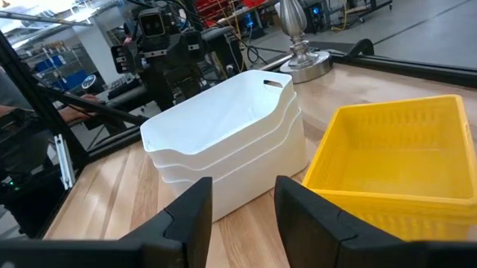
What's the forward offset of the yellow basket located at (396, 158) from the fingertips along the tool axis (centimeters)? 18 centimeters.
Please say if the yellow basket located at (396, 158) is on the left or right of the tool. Right.
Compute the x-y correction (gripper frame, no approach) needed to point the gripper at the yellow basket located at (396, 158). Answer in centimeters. 20 centimeters right and 7 centimeters down.
